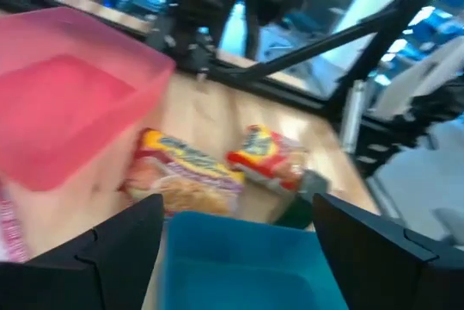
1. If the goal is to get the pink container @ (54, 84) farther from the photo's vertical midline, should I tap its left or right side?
Right
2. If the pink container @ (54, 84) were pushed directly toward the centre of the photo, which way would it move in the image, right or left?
Right
